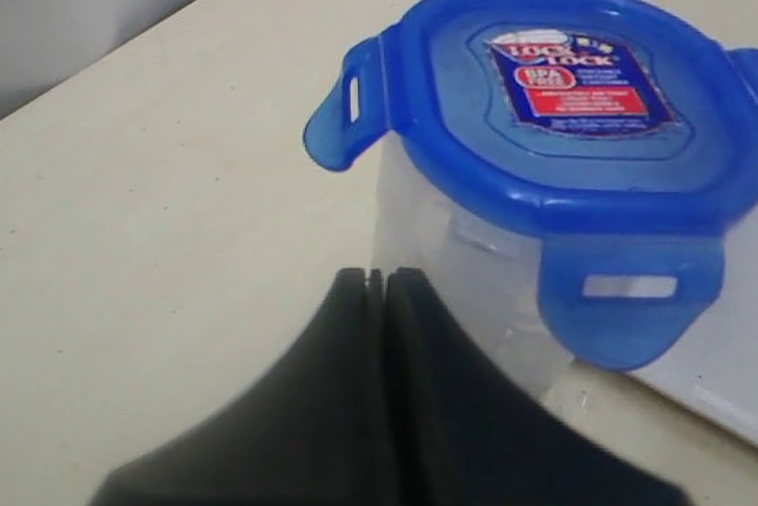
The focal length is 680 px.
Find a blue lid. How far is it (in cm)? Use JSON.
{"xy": [572, 112], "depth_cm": 14.8}
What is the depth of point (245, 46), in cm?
42.3
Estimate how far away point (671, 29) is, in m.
0.175
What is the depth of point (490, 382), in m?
0.081
